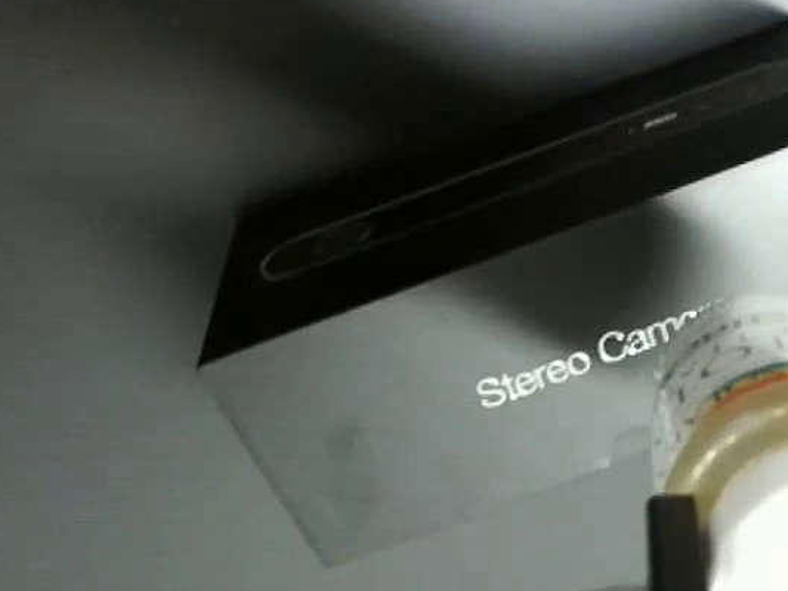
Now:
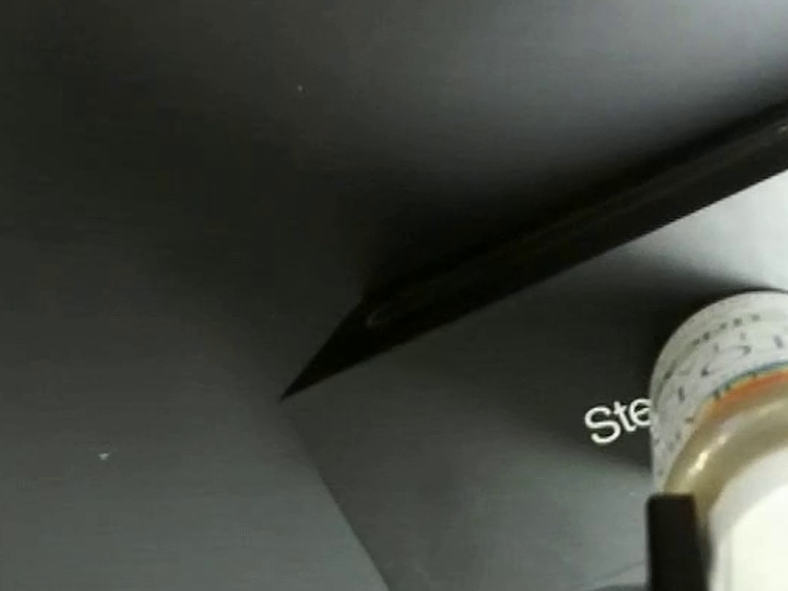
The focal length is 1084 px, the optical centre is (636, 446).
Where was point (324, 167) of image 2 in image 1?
[202, 99]
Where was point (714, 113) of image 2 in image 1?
[581, 77]
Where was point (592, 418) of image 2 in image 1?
[484, 386]
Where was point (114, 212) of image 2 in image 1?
out of view
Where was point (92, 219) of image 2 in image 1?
out of view
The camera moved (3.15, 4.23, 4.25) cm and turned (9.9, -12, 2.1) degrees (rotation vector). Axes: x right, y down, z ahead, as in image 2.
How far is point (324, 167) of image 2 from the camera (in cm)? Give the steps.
Same point in image 1: (202, 99)
Lens distortion: small
Corrected for the turn = (202, 99) rotated by (-9.9, 12, -2.1) degrees = (452, 321)
Parallax in y = 321 − 167 = 154 px
Pixels from centre = 321 − 446 = -125 px
Depth = (focal length × move down − pixels from centre × move ahead) ÷ parallax = (1084 × 4.23 − (-125) × 4.25) ÷ 154 = (4585.32 − (-531.25)) ÷ 154 = 5116.57 ÷ 154 = 33.2 cm
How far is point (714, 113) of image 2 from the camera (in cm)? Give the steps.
Same point in image 1: (581, 77)
Lens distortion: small
Corrected for the turn = (581, 77) rotated by (-9.9, 12, -2.1) degrees = (798, 272)
Parallax in y = 272 − 113 = 159 px
Pixels from centre = 272 − 446 = -174 px
Depth = (focal length × move down − pixels from centre × move ahead) ÷ parallax = (1084 × 4.23 − (-174) × 4.25) ÷ 159 = (4585.32 − (-739.5)) ÷ 159 = 5324.82 ÷ 159 = 33.5 cm
